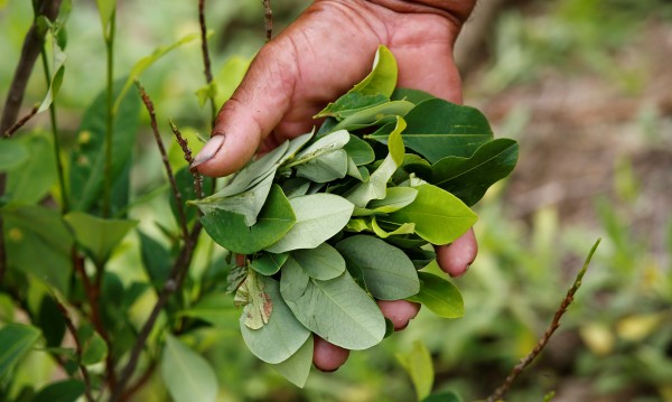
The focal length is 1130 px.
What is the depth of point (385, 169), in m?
0.52
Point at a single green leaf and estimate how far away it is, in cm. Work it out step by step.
Pixel: (96, 155)
Opposite edges: (90, 212), (122, 78)
Size in pixels = √((122 - 90)² + (212 - 78)²) = 138 px
True size ≈ 7.2 cm
Depth = focal length · true size / size in pixels = 1130 · 7.2 / 138 = 59.0 cm
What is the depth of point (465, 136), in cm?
55.0
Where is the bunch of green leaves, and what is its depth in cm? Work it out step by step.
Pixel: (353, 217)
Opposite edges: (242, 328), (467, 106)
Size in pixels = √((467 - 242)² + (328 - 106)²) = 316 px
True size ≈ 14.5 cm
Depth = focal length · true size / size in pixels = 1130 · 14.5 / 316 = 51.9 cm
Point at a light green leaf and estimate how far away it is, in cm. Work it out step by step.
Pixel: (334, 309)
Opposite edges: (281, 278), (382, 337)
Size in pixels = √((382 - 281)² + (337 - 278)²) = 117 px
True size ≈ 5.3 cm
Depth = focal length · true size / size in pixels = 1130 · 5.3 / 117 = 51.2 cm
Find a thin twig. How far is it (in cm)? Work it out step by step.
Pixel: (165, 160)
Opposite edges: (137, 81), (188, 236)
Size in pixels = √((188 - 137)² + (236 - 81)²) = 163 px
True size ≈ 7.8 cm
Depth = focal length · true size / size in pixels = 1130 · 7.8 / 163 = 54.1 cm
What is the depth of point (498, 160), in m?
0.53
